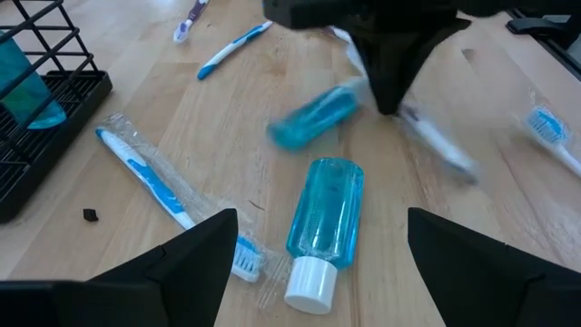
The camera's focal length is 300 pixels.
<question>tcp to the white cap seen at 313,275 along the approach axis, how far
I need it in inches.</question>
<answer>0.6 in</answer>
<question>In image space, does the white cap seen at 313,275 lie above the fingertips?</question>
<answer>No</answer>
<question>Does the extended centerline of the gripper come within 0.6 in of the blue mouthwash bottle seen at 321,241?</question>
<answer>No</answer>
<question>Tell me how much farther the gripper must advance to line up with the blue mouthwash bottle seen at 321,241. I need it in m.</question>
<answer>0.033 m</answer>
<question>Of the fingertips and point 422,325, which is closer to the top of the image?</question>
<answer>The fingertips</answer>
